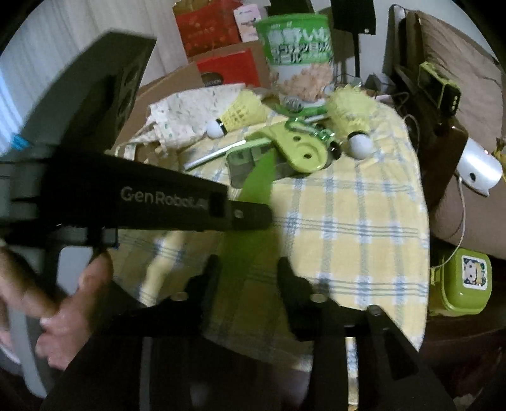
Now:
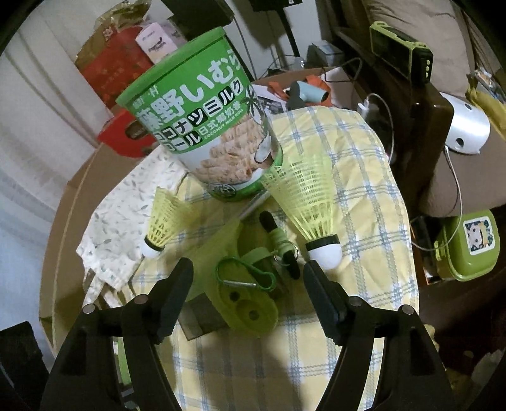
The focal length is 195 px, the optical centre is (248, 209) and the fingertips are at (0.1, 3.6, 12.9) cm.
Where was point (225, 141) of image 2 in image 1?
[312, 69]
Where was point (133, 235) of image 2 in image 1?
[200, 121]
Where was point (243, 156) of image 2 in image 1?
[318, 83]
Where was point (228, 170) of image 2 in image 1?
[306, 88]
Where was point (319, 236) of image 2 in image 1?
[358, 131]
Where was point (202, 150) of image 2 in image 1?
[297, 67]
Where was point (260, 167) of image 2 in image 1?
[324, 98]
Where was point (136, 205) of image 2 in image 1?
[209, 107]
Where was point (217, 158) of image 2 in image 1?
[303, 75]
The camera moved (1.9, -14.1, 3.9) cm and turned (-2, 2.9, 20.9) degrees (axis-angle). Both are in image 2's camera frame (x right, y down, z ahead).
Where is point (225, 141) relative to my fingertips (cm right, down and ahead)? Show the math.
Match in image 1: (312, 69)
Lens distortion: too large to triangulate
Depth ≈ 13.8 cm
Right of the camera ≈ -1.7 cm
Down from the camera ≈ -5.1 cm
From the fingertips = (right, down, depth) - fingertips = (-1.7, -5.1, 13.8) - (0.1, 3.6, 12.9) = (-1.8, -8.7, 0.9) cm
Between the fingers? no
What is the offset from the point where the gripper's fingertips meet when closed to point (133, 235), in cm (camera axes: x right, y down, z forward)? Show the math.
Match in image 1: (200, 121)
Lens distortion: too large to triangulate
Depth ≈ 22.3 cm
Right of the camera ≈ -15.0 cm
Down from the camera ≈ 3.4 cm
From the fingertips = (right, down, depth) - fingertips = (-15.0, 3.4, 22.3) - (0.1, 3.6, 12.9) = (-15.1, -0.2, 9.4) cm
Between the fingers? no
